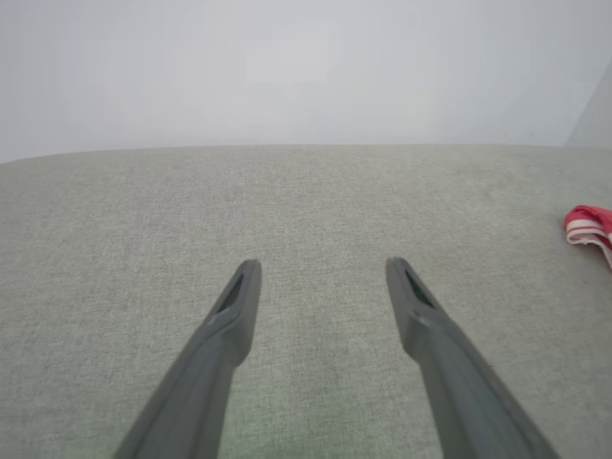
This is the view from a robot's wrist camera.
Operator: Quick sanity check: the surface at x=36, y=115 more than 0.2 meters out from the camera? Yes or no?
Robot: Yes
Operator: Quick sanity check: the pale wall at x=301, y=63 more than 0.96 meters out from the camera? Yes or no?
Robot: No
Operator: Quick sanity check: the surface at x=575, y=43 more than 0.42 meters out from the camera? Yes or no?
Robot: Yes
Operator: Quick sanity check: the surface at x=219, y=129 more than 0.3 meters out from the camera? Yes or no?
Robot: Yes
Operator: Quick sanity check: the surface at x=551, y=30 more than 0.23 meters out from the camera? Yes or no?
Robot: Yes
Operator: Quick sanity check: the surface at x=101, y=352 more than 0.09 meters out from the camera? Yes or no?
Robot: Yes
